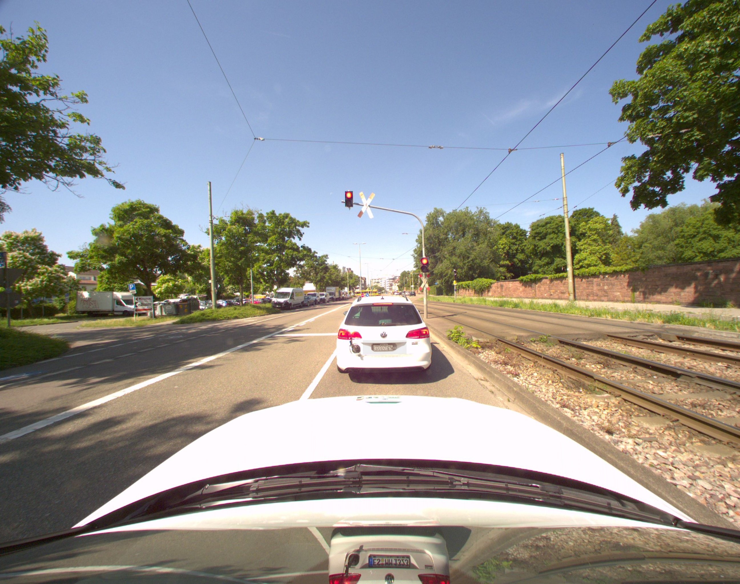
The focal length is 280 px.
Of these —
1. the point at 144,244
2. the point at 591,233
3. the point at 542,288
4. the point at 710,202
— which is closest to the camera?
the point at 710,202

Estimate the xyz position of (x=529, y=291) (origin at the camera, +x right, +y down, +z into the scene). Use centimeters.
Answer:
(1498, 13, 2682)

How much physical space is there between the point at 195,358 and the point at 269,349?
1731 mm

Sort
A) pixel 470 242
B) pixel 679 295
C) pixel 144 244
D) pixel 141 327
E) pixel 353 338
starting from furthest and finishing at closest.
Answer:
pixel 470 242, pixel 144 244, pixel 141 327, pixel 679 295, pixel 353 338

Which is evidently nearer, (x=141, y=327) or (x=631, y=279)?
(x=631, y=279)

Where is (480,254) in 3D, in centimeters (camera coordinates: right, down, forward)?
(1908, -641, 5011)

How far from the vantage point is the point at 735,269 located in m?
11.3

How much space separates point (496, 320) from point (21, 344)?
1619 centimetres

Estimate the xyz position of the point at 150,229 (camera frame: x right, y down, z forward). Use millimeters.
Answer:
(-17509, -4692, 21564)

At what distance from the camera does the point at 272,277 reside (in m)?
36.4

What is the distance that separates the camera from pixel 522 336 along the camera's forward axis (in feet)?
26.0

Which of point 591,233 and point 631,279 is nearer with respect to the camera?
point 631,279

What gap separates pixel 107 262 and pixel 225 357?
21460mm

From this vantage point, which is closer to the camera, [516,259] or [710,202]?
[710,202]

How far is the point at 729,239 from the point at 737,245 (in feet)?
13.4

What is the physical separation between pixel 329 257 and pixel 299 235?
21366 mm

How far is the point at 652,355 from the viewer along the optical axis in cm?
586

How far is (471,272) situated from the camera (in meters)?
50.9

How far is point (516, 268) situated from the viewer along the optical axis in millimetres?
78867

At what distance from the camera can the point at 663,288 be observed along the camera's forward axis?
1419 cm

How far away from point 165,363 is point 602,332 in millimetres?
11449

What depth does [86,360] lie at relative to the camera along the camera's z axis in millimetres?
7790

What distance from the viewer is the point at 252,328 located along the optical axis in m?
13.1
